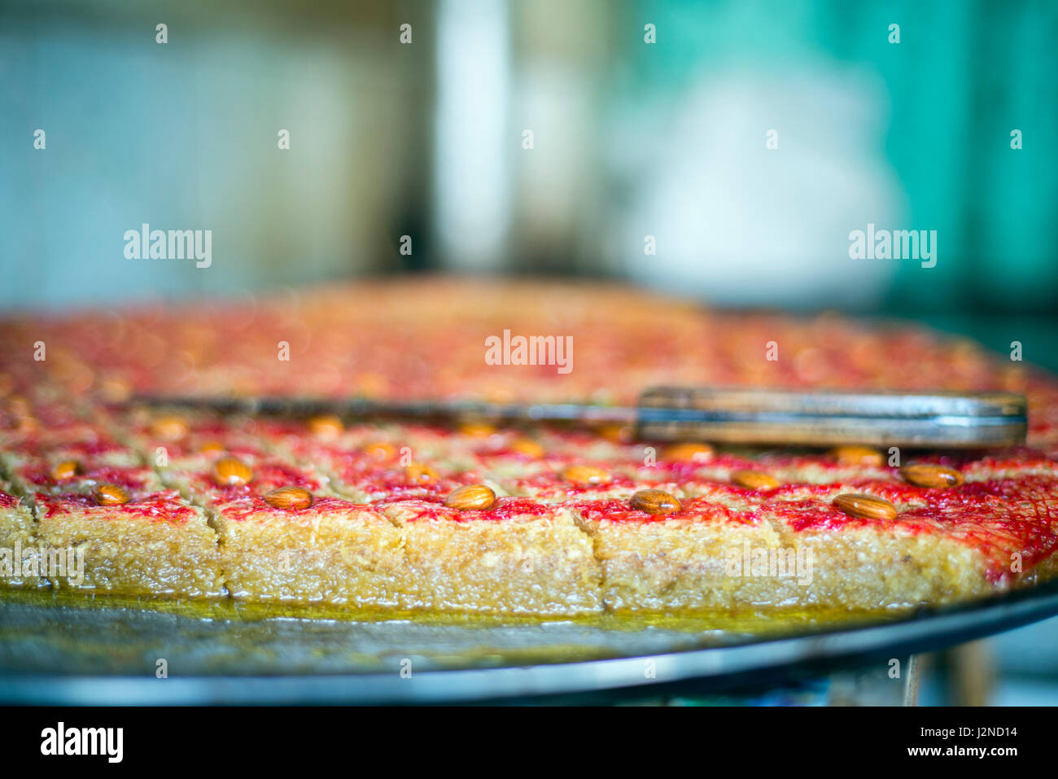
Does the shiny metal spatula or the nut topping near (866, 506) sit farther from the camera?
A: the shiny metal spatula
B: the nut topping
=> A
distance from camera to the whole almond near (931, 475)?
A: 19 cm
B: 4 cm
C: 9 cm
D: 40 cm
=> D
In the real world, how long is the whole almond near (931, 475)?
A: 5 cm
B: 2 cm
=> B
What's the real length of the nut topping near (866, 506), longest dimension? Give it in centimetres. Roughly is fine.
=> 2 cm
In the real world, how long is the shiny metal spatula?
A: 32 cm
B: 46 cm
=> A
